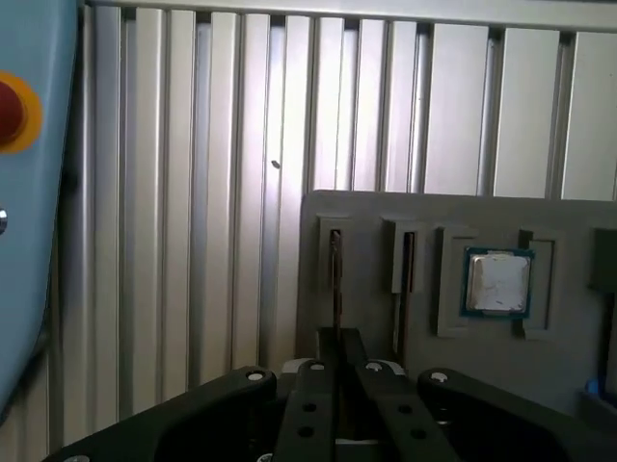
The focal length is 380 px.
Q: I want to know how far the slatted table at (193,145) is from the camera. I need it in cm.
A: 20.7
Q: Tell me how far into the scene the surface at (598,325) sits, measured from the camera. I need it in cm.
A: 21.0
Q: Give the depth of the square chip at (496,282) relative to the camera. I need it in cm.
A: 19.6
Q: Which is more close to camera, the surface at (317,376) or the surface at (93,133)?
A: surface at (317,376)
Q: Judging from the image, how far is the slatted table at (193,145) from the surface at (317,376) in cm?
A: 14.6
Q: Along the viewing direction, how far away is the surface at (71,123) in cm?
A: 20.4
Q: Please give distance of the surface at (598,325) from the square chip at (496,282). I need it in cm.
A: 7.0
